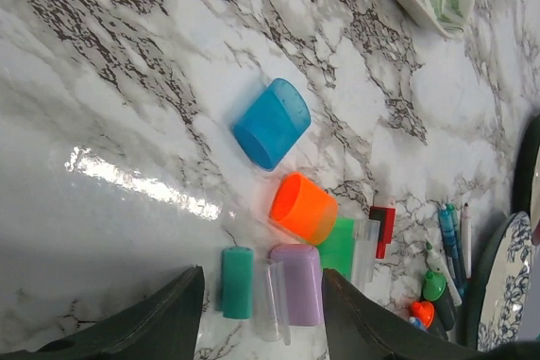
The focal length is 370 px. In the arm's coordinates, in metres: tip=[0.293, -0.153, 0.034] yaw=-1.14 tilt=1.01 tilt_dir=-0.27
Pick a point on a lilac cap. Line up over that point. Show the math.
Lilac cap: at (299, 259)
Going straight down, the gripper lands at: (244, 272)
Gap right in the picture ≈ 0.026 m
Gap up in the picture ≈ 0.002 m
Picture right, in the arm's axes = (cos(yaw), sin(yaw)) = (cos(-1.14), sin(-1.14)) = (0.418, -0.909)
Picture up, in the arm's axes = (-sin(yaw), cos(yaw)) = (0.909, 0.418)
Move = gap right × picture right + gap up × picture up = 0.026 × (0.418, -0.909) + 0.002 × (0.909, 0.418) = (0.013, -0.023) m
Goal = tip + move = (0.293, -0.153) + (0.013, -0.023) = (0.306, -0.176) m
Distance to move = √(0.013² + (-0.023)²) = 0.026 m
Already lined up (within 0.02 m)? 0.026 ≥ 0.02, so no
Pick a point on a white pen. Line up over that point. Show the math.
White pen: at (465, 221)
Going straight down, the gripper lands at: (244, 272)
Gap right in the picture ≈ 0.284 m
Gap up in the picture ≈ -0.008 m, after correcting for the viewing angle (in raw pixels, the point is above the landing spot)
Picture right, in the arm's axes = (cos(yaw), sin(yaw)) = (cos(-1.14), sin(-1.14)) = (0.418, -0.909)
Picture up, in the arm's axes = (-sin(yaw), cos(yaw)) = (0.909, 0.418)
Move = gap right × picture right + gap up × picture up = 0.284 × (0.418, -0.909) + (-0.008) × (0.909, 0.418) = (0.111, -0.262) m
Goal = tip + move = (0.293, -0.153) + (0.111, -0.262) = (0.404, -0.415) m
Distance to move = √(0.111² + (-0.262)²) = 0.285 m
Already lined up (within 0.02 m)? 0.285 ≥ 0.02, so no
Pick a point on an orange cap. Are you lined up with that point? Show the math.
Orange cap: at (304, 208)
Going straight down, the gripper lands at: (244, 272)
Gap right in the picture ≈ 0.033 m
Gap up in the picture ≈ 0.026 m
Picture right, in the arm's axes = (cos(yaw), sin(yaw)) = (cos(-1.14), sin(-1.14)) = (0.418, -0.909)
Picture up, in the arm's axes = (-sin(yaw), cos(yaw)) = (0.909, 0.418)
Move = gap right × picture right + gap up × picture up = 0.033 × (0.418, -0.909) + 0.026 × (0.909, 0.418) = (0.037, -0.019) m
Goal = tip + move = (0.293, -0.153) + (0.037, -0.019) = (0.330, -0.172) m
Distance to move = √(0.037² + (-0.019)²) = 0.042 m
Lined up (within 0.02 m)? 0.042 ≥ 0.02, so no
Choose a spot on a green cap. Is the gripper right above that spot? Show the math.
Green cap: at (335, 250)
Going straight down, the gripper lands at: (244, 272)
Gap right in the picture ≈ 0.060 m
Gap up in the picture ≈ 0.000 m
Picture right, in the arm's axes = (cos(yaw), sin(yaw)) = (cos(-1.14), sin(-1.14)) = (0.418, -0.909)
Picture up, in the arm's axes = (-sin(yaw), cos(yaw)) = (0.909, 0.418)
Move = gap right × picture right + gap up × picture up = 0.060 × (0.418, -0.909) + 0.000 × (0.909, 0.418) = (0.025, -0.055) m
Goal = tip + move = (0.293, -0.153) + (0.025, -0.055) = (0.318, -0.208) m
Distance to move = √(0.025² + (-0.055)²) = 0.060 m
Lined up (within 0.02 m)? 0.060 ≥ 0.02, so no
